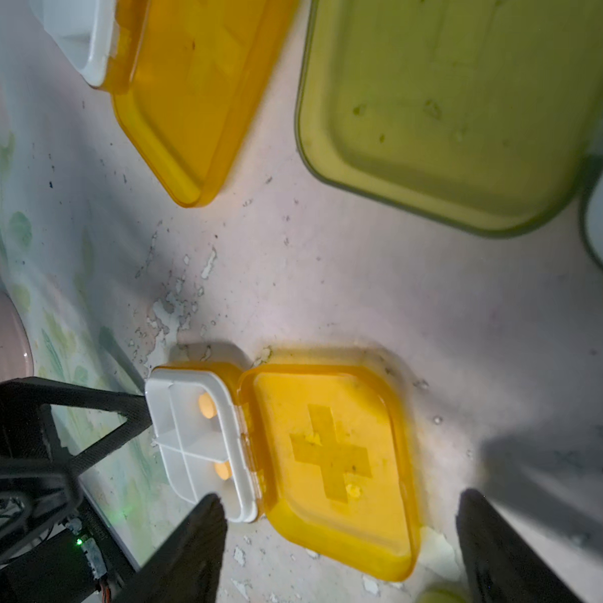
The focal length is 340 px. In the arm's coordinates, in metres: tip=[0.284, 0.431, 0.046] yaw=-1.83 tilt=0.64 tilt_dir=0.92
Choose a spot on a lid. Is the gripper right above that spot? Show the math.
Lid: at (336, 459)
Going straight down, the gripper lands at: (378, 449)
Gap right in the image ≈ -0.018 m
Gap up in the image ≈ -0.011 m
Image right, in the arm's axes = (cos(yaw), sin(yaw)) = (cos(-1.83), sin(-1.83)) = (-0.256, -0.967)
Image up, in the arm's axes = (-sin(yaw), cos(yaw)) = (0.967, -0.256)
Move = gap right * image right + gap up * image up = -0.018 * (-0.256, -0.967) + (-0.011) * (0.967, -0.256) = (-0.006, 0.020) m
Goal = tip + move = (0.284, 0.431) + (-0.006, 0.020) = (0.278, 0.451) m
Distance to move = sqrt((-0.006)^2 + 0.020^2) = 0.021 m
Lined up (within 0.02 m)? 0.021 >= 0.02, so no
